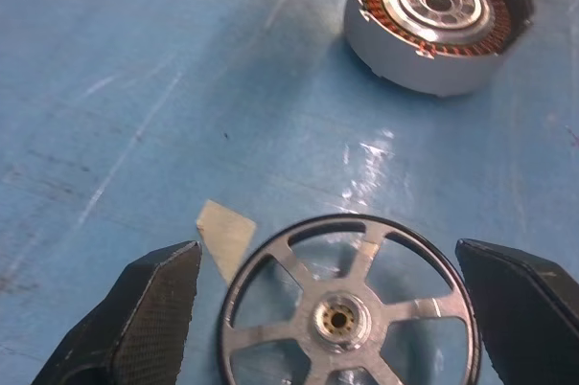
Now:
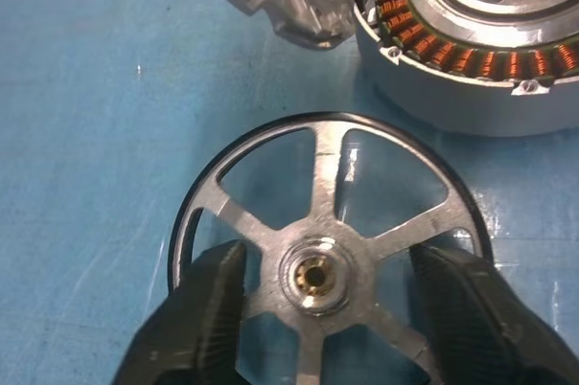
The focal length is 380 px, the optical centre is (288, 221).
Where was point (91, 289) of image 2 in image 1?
[105, 93]
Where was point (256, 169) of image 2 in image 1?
[254, 62]
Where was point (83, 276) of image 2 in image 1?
[101, 83]
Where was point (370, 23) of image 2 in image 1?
[354, 0]
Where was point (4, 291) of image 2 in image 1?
[19, 74]
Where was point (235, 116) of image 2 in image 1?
[249, 29]
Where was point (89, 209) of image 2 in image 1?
[119, 44]
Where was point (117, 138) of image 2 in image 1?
[155, 9]
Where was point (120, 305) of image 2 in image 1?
[127, 109]
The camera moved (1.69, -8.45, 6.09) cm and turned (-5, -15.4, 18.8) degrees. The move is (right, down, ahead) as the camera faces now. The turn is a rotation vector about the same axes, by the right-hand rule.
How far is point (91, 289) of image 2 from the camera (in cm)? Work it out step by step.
Match in image 1: (105, 93)
Lens distortion: small
Corrected for the turn = (105, 93) rotated by (5, 15.4, -18.8) degrees = (181, 116)
Shift in y = 116 - 289 = -173 px
Pixels from centre = 116 - 221 = -105 px
Depth = (focal length * move down - pixels from centre * move ahead) / shift = (380 * (-8.45) - (-105) * 6.09) / (-173) = (-3211 - (-639.45)) / (-173) = -2571.55 / (-173) = 14.9 cm
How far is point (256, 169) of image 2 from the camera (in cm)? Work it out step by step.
Match in image 1: (254, 62)
Lens distortion: small
Corrected for the turn = (254, 62) rotated by (5, 15.4, -18.8) degrees = (299, 27)
Shift in y = 27 - 169 = -142 px
Pixels from centre = 27 - 221 = -194 px
Depth = (focal length * move down - pixels from centre * move ahead) / shift = (380 * (-8.45) - (-194) * 6.09) / (-142) = (-3211 - (-1181.46)) / (-142) = -2029.54 / (-142) = 14.3 cm
